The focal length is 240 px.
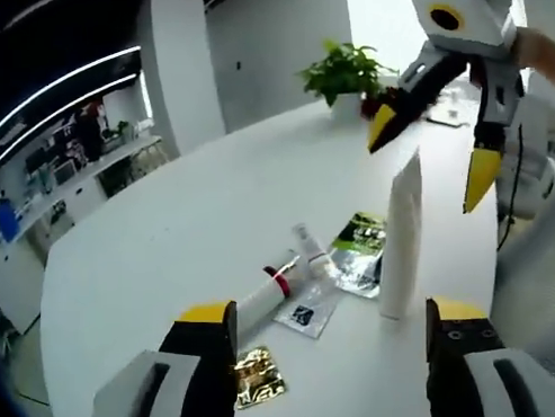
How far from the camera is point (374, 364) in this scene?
0.19 meters

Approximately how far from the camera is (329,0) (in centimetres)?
166.7

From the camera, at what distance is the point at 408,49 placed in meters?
1.54

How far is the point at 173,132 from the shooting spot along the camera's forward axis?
2.41 metres

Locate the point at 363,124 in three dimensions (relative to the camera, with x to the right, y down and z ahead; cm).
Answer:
(33.5, -34.0, 87.4)

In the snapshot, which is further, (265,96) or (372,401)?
(265,96)

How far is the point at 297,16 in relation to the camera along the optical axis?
77.16 inches

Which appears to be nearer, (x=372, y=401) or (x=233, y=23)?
(x=372, y=401)

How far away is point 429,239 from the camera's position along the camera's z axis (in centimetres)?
30.1

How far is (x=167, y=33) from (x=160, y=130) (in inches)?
45.61

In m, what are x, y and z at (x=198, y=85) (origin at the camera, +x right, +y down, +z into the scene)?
(-0.976, -1.391, 2.407)

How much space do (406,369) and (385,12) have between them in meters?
2.44

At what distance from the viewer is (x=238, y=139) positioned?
3.457 feet

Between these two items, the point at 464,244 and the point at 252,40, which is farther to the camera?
the point at 252,40

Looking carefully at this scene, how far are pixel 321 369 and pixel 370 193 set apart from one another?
1.127 feet

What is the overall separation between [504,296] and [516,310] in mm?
31

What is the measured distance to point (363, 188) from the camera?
0.46 metres

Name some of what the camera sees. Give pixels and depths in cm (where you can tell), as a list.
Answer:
- red band (284, 283)
- green-and-black sachet (358, 231): 35.7 cm
- gold foil packet (253, 371): 21.4 cm
- white tube (401, 233): 13.5 cm
- white desk (188, 228): 49.2 cm
- small clear sachet (305, 311)
